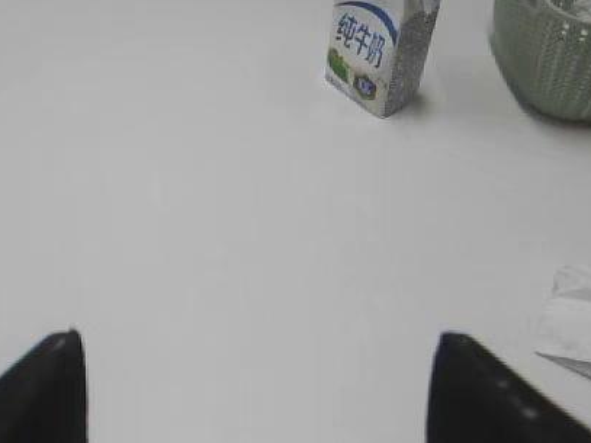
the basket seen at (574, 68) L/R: right
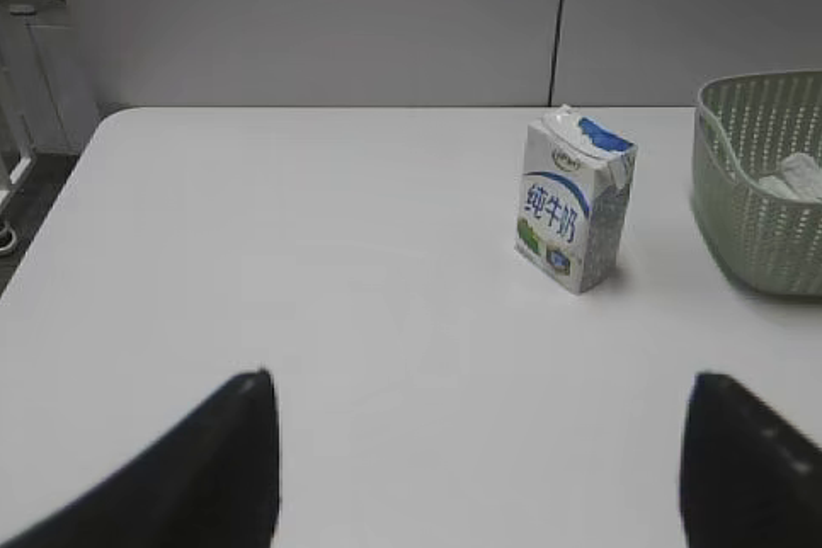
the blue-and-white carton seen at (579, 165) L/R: right
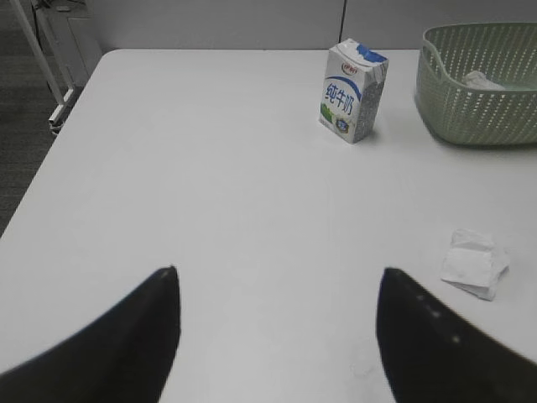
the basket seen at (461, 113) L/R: right
